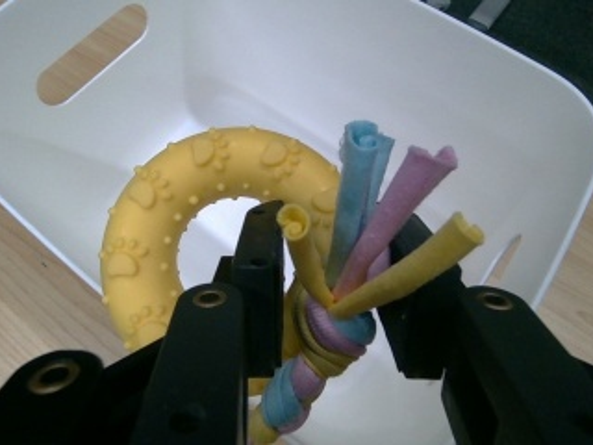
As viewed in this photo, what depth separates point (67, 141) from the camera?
0.831 feet

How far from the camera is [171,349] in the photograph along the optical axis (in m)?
0.061

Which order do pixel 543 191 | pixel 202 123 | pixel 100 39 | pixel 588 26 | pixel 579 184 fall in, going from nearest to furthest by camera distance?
1. pixel 579 184
2. pixel 543 191
3. pixel 202 123
4. pixel 100 39
5. pixel 588 26

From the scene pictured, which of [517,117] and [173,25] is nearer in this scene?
[517,117]

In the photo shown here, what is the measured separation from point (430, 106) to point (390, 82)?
28 millimetres

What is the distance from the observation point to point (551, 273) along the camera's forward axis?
0.138 metres

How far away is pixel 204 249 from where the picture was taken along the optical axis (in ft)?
0.970

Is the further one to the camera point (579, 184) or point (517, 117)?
point (517, 117)

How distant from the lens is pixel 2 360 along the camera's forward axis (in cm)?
26.9

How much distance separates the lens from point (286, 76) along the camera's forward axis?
0.293 metres

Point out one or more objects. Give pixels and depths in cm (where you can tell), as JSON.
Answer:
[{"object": "yellow rubber ring toy", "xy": [182, 212]}, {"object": "open white bin", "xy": [495, 84], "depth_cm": 19.1}]

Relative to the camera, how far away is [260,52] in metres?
0.289

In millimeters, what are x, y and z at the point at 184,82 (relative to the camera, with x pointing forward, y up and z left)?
(313, 109, 87)

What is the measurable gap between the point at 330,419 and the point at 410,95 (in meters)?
0.205

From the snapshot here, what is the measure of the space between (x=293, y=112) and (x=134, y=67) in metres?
0.119

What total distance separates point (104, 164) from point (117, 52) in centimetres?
14.1

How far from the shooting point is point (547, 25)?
1.185 metres

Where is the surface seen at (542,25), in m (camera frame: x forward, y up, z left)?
(1.185, 0.585, -0.727)
